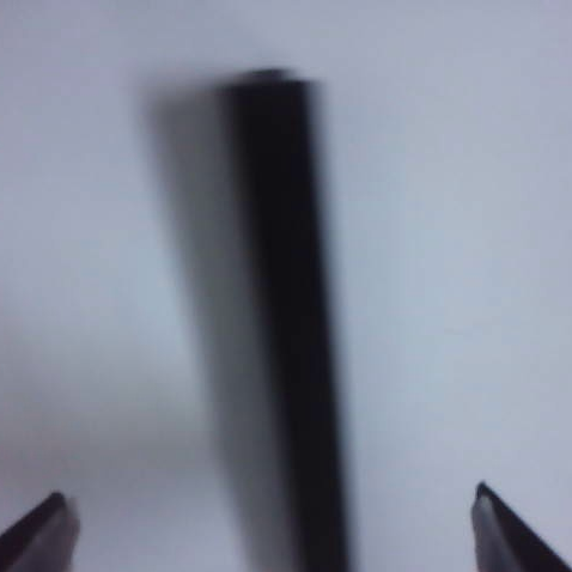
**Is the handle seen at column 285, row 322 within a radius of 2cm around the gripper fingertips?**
No.

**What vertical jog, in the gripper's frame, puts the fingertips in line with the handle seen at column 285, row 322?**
Up: 2.4cm.

